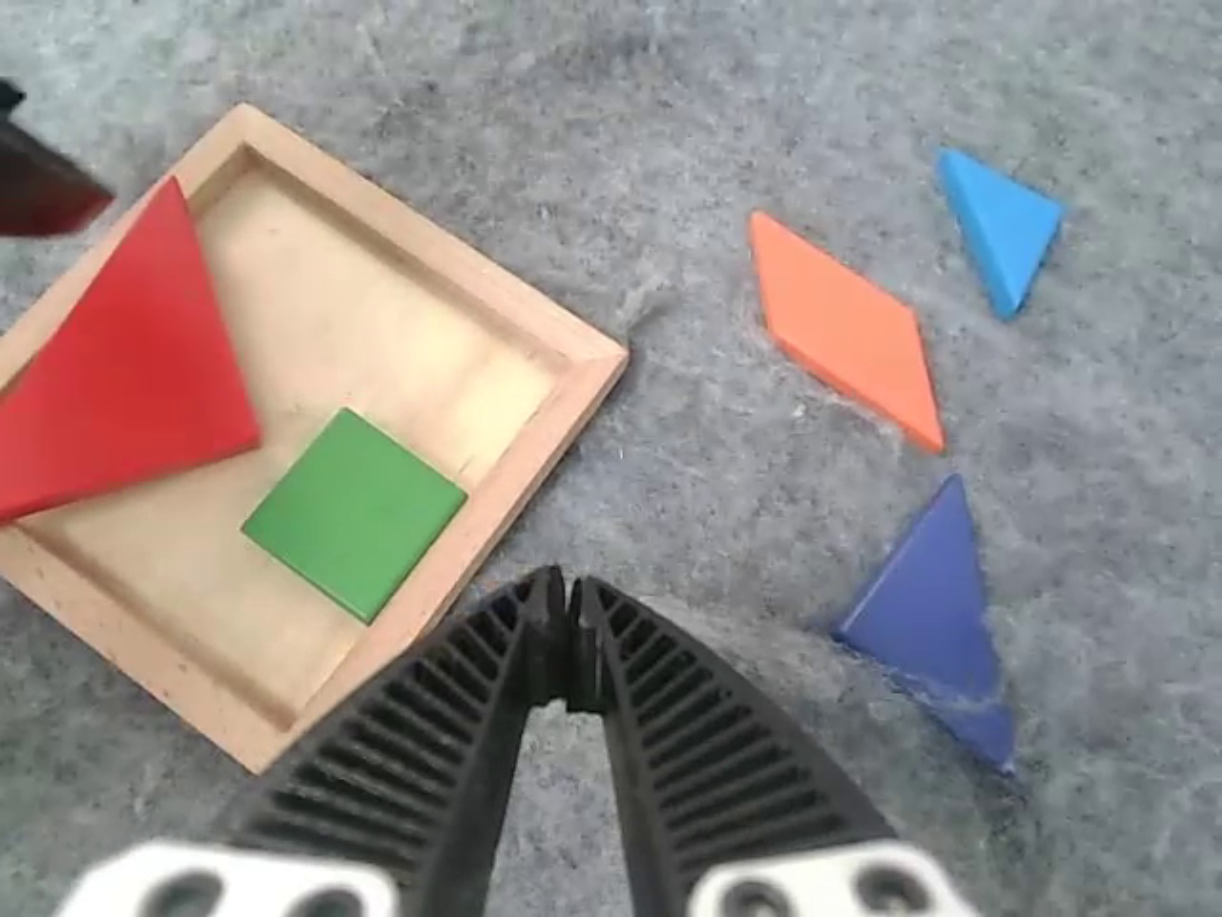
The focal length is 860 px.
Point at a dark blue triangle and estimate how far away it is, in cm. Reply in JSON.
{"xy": [927, 595], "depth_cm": 19.1}
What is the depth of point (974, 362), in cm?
21.4
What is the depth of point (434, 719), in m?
0.098
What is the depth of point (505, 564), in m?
0.198
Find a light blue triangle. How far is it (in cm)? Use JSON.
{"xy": [1003, 228], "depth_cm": 21.8}
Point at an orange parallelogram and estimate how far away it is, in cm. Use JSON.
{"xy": [844, 331], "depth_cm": 20.9}
